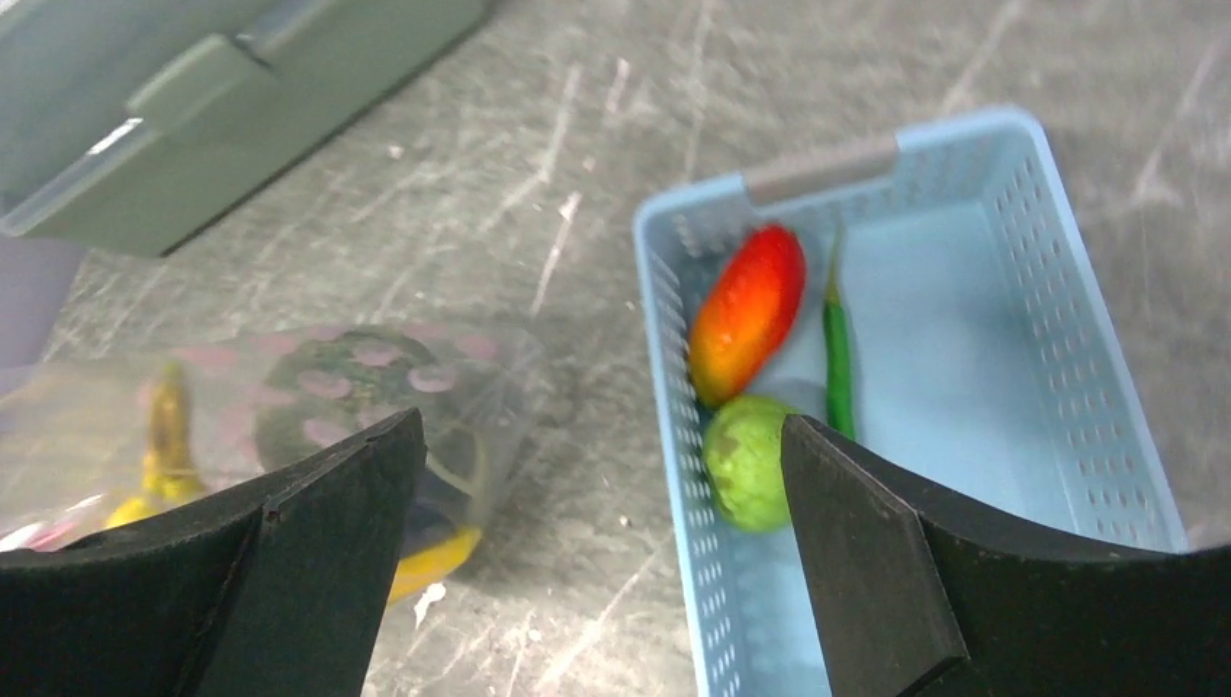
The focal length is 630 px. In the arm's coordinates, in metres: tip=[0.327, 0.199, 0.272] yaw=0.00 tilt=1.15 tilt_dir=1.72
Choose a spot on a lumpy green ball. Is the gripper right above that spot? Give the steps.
Lumpy green ball: pixel (741, 446)
Spot straight below the gripper: (734, 469)
Offset right in the picture ~ 0.004 m
Offset up in the picture ~ 0.011 m
Picture right, in the arm's axes = (cos(yaw), sin(yaw)) = (cos(0.00), sin(0.00)) = (1.000, 0.000)
Picture up, in the arm's axes = (-sin(yaw), cos(yaw)) = (0.000, 1.000)
Move = offset right * picture right + offset up * picture up = 0.004 * (1.000, 0.000) + 0.011 * (0.000, 1.000) = (0.004, 0.011) m
Target = tip + move = (0.327, 0.199) + (0.004, 0.011) = (0.331, 0.210) m
Length of the move = sqrt(0.004**2 + 0.011**2) = 0.012 m
Lined up (within 0.02 m)? 0.012 < 0.02, so yes
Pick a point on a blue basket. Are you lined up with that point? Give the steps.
Blue basket: pixel (998, 405)
Spot straight below the gripper: (734, 469)
Offset right in the picture ~ 0.139 m
Offset up in the picture ~ 0.037 m
Picture right, in the arm's axes = (cos(yaw), sin(yaw)) = (cos(0.00), sin(0.00)) = (1.000, 0.000)
Picture up, in the arm's axes = (-sin(yaw), cos(yaw)) = (0.000, 1.000)
Move = offset right * picture right + offset up * picture up = 0.139 * (1.000, 0.000) + 0.037 * (0.000, 1.000) = (0.139, 0.037) m
Target = tip + move = (0.327, 0.199) + (0.139, 0.037) = (0.466, 0.236) m
Length of the move = sqrt(0.139**2 + 0.037**2) = 0.144 m
Lined up (within 0.02 m)? 0.144 >= 0.02, so no
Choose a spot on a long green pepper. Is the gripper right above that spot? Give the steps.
Long green pepper: pixel (839, 391)
Spot straight below the gripper: (734, 469)
Offset right in the picture ~ 0.054 m
Offset up in the picture ~ 0.047 m
Picture right, in the arm's axes = (cos(yaw), sin(yaw)) = (cos(0.00), sin(0.00)) = (1.000, 0.000)
Picture up, in the arm's axes = (-sin(yaw), cos(yaw)) = (0.000, 1.000)
Move = offset right * picture right + offset up * picture up = 0.054 * (1.000, 0.000) + 0.047 * (0.000, 1.000) = (0.054, 0.047) m
Target = tip + move = (0.327, 0.199) + (0.054, 0.047) = (0.381, 0.246) m
Length of the move = sqrt(0.054**2 + 0.047**2) = 0.072 m
Lined up (within 0.02 m)? 0.072 >= 0.02, so no
